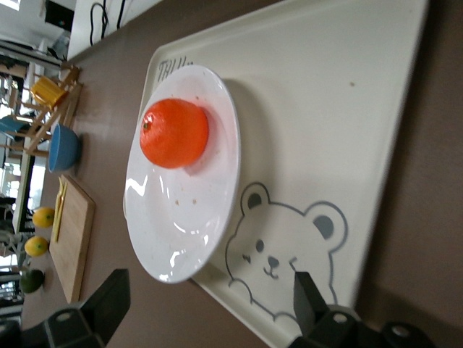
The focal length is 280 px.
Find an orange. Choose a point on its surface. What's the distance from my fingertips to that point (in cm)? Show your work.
Where the fingertips would meet: at (214, 277), depth ≈ 16.4 cm
Orange: at (174, 132), depth ≈ 26.3 cm
Forward = object depth - fingertip depth = 26.3 - 16.4 = 9.9 cm
Right of the fingertips ≈ -4.4 cm
Down from the fingertips ≈ -10.0 cm
Total distance = √(forward² + right² + down²) = √(9.9² + (-4.4)² + (-10.0)²) = 14.7 cm
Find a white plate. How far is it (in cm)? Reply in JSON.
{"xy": [177, 208], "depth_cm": 33.7}
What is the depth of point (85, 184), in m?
0.67
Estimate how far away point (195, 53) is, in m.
0.35
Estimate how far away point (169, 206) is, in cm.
35.1
